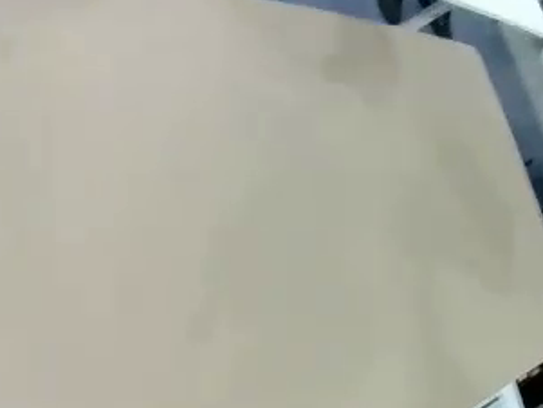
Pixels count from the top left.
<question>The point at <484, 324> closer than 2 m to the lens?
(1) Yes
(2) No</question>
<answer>(1) Yes</answer>
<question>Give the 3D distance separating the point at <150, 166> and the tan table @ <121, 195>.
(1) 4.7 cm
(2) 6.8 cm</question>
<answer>(1) 4.7 cm</answer>
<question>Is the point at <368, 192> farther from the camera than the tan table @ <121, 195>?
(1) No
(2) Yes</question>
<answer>(2) Yes</answer>
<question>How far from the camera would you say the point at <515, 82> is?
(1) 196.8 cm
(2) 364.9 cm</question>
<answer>(2) 364.9 cm</answer>
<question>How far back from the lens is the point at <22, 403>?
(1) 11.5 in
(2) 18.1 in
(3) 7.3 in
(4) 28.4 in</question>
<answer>(2) 18.1 in</answer>
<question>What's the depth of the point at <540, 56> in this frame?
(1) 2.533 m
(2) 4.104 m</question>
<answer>(2) 4.104 m</answer>
